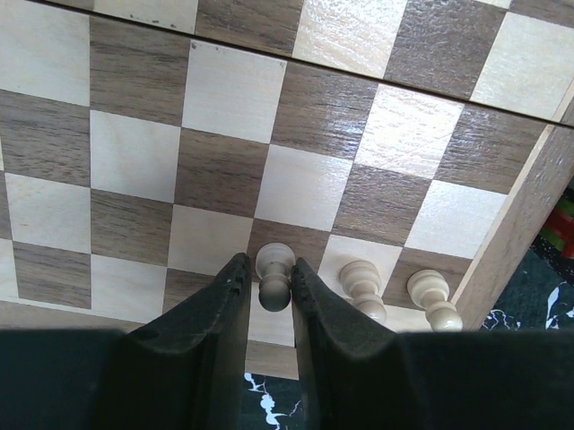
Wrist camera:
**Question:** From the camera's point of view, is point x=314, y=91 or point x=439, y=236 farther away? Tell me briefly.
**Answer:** point x=439, y=236

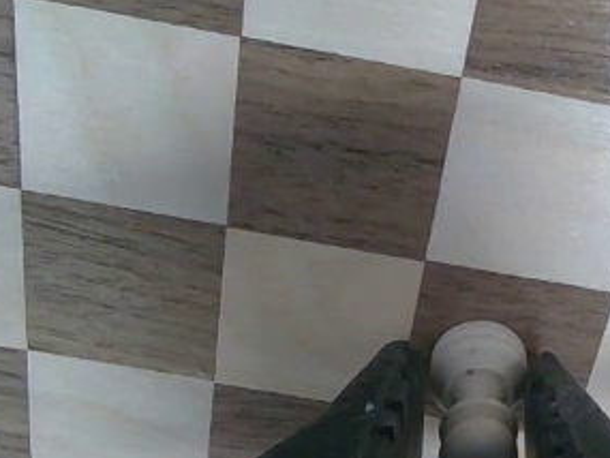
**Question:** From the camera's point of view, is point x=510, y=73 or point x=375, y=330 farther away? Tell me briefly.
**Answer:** point x=375, y=330

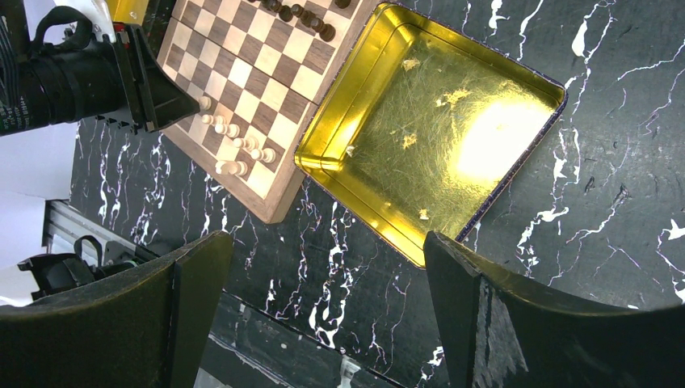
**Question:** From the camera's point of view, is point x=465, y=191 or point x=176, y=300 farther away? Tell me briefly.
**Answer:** point x=465, y=191

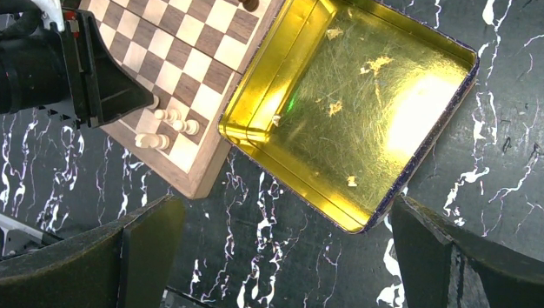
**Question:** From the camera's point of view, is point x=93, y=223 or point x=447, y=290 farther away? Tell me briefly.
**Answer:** point x=93, y=223

